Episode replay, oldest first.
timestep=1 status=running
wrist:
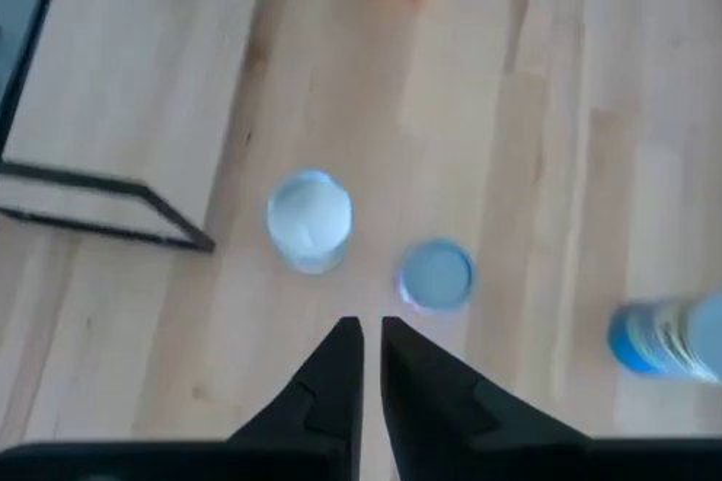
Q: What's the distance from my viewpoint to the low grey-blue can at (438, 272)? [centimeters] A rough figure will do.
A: The camera is 42 centimeters from the low grey-blue can at (438, 272).
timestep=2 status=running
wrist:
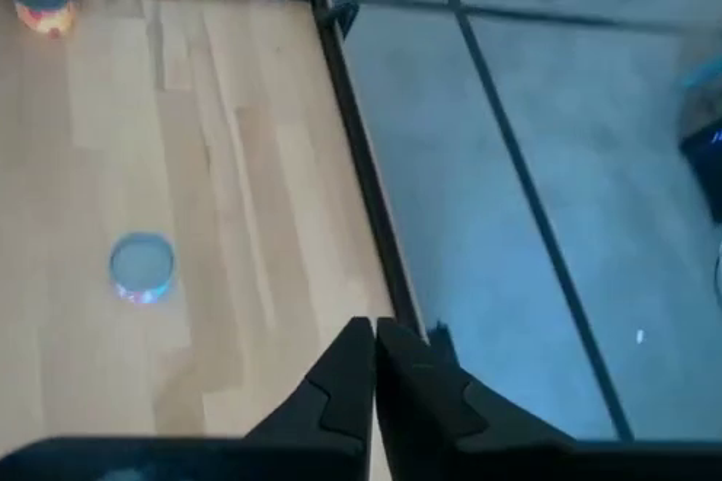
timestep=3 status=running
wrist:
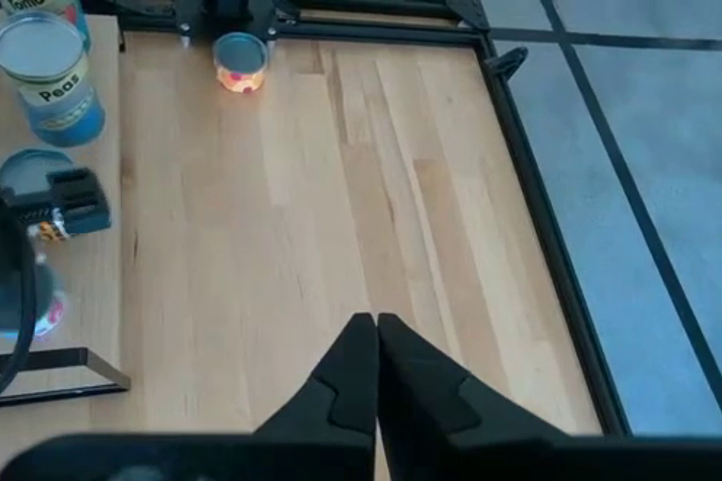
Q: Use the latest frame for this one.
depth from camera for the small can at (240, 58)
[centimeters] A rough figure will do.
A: Roughly 56 centimeters from the viewpoint.
